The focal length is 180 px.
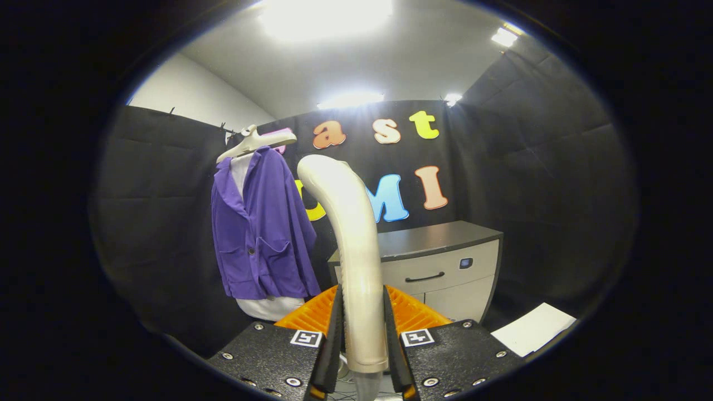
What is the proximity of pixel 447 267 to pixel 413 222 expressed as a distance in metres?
0.603

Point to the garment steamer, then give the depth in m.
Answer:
(351, 245), 0.132 m

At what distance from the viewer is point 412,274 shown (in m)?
0.448

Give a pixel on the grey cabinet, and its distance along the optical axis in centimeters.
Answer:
(440,262), 44.0 centimeters

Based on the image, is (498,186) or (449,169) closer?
(498,186)

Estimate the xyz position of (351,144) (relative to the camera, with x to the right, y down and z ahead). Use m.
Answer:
(-0.068, -0.467, 1.113)

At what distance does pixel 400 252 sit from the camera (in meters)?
0.473

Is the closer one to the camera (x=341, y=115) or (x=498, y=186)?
(x=498, y=186)

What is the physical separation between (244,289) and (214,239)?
0.238 m

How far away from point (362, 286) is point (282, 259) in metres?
0.462

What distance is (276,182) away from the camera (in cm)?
52.9

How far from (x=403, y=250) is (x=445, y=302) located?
23.8 cm

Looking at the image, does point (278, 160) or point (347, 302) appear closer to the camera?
point (347, 302)

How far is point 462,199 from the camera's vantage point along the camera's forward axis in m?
0.994

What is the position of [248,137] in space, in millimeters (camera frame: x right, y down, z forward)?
(-456, -324, 578)

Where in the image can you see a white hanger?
(253, 142)

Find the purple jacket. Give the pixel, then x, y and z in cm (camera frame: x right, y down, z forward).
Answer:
(258,228), at (-31.2, 7.1, 48.8)

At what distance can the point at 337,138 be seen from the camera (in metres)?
1.123

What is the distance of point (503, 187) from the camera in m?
0.726

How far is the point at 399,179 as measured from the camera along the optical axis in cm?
106.1

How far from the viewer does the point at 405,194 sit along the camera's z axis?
104.9cm
